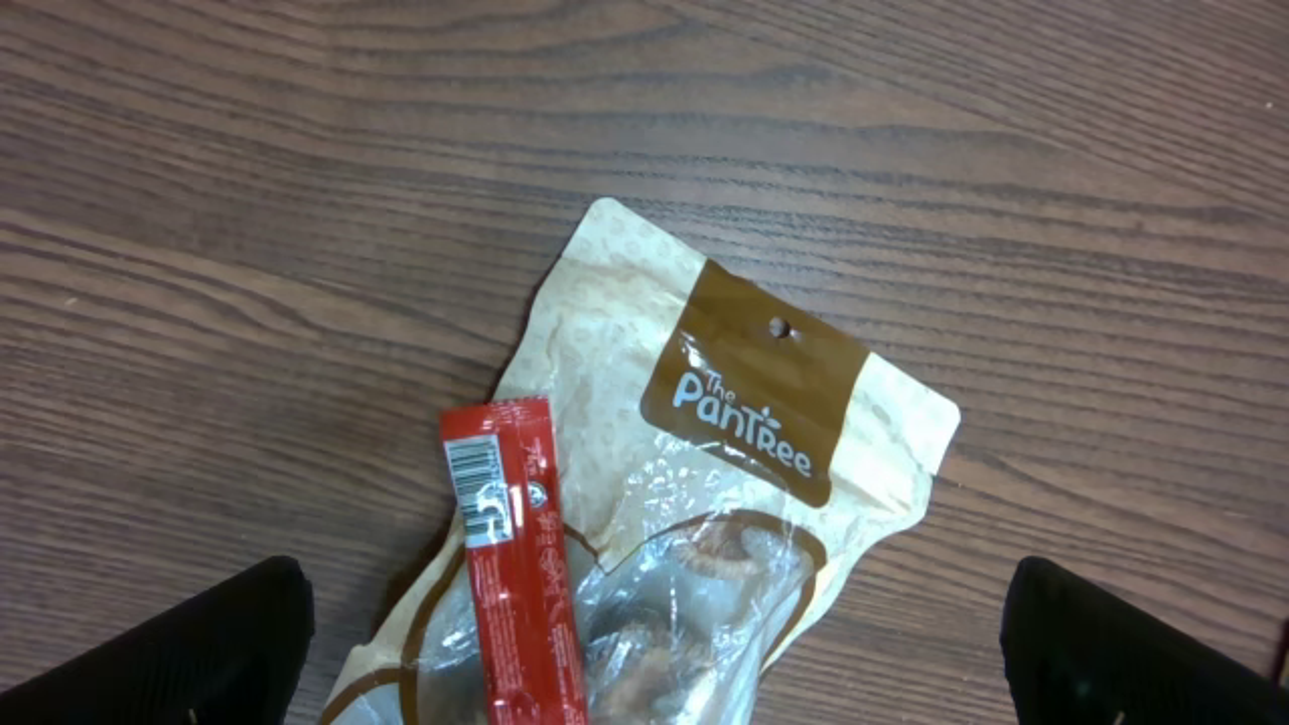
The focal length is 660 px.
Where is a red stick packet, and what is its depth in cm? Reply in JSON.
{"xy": [498, 433], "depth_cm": 19.9}
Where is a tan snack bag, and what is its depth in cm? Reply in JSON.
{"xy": [754, 440], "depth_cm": 20.7}
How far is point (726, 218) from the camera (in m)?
0.230
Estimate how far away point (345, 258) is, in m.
0.213
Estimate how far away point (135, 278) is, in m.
0.204
